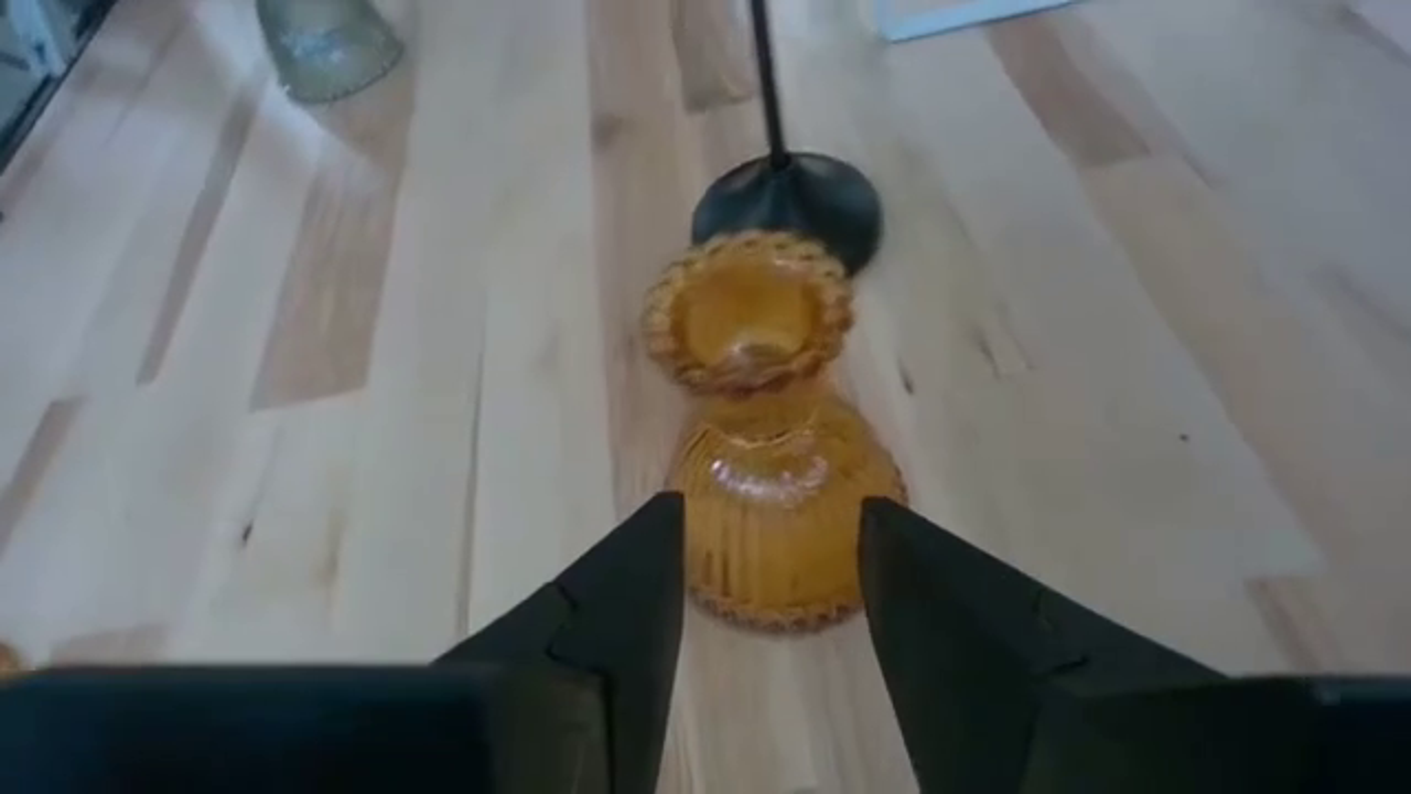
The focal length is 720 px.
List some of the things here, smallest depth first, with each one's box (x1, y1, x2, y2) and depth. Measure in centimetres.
1. amber glass candle holder: [644, 232, 906, 633]; 15.8 cm
2. black metal stand: [692, 0, 882, 273]; 24.3 cm

